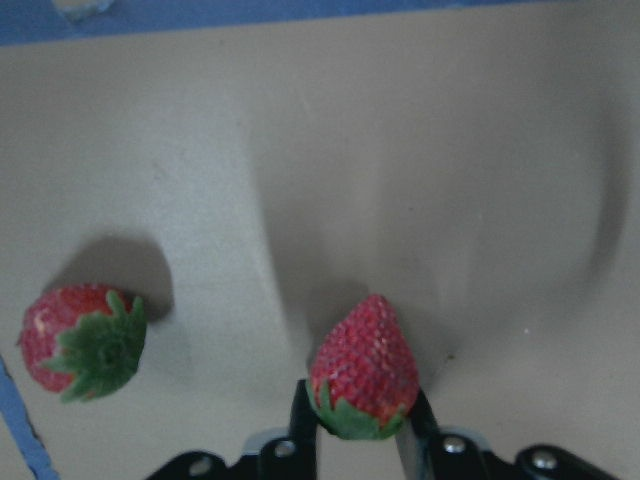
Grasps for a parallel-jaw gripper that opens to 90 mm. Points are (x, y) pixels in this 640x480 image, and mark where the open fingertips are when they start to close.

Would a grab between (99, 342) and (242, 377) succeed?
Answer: No

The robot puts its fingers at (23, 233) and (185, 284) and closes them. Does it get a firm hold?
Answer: No

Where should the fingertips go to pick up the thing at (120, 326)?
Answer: [[7, 267], [181, 365]]

